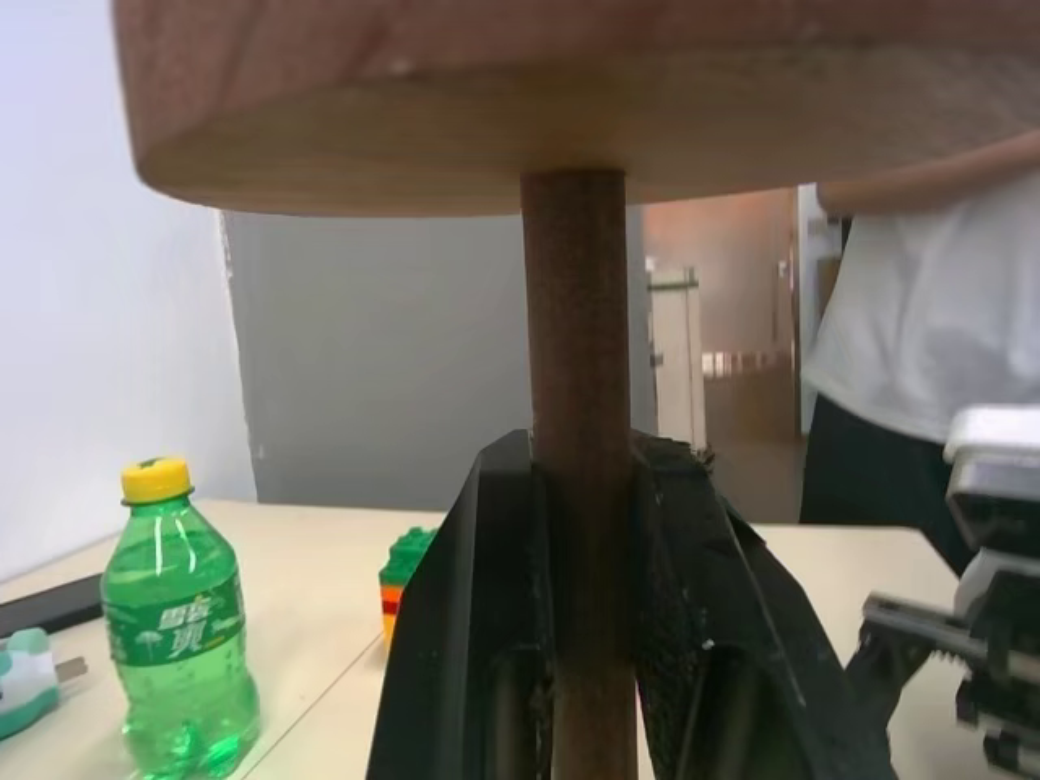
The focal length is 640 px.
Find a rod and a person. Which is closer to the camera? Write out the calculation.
Rod: pixel (574, 325), depth ≈ 7.5 cm
Person: pixel (925, 307), depth ≈ 69.1 cm
Comparison: 7.5 < 69.1
Closer to the camera: rod
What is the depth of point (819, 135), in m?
0.066
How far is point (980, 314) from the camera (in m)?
0.662
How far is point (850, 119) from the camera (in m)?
0.062
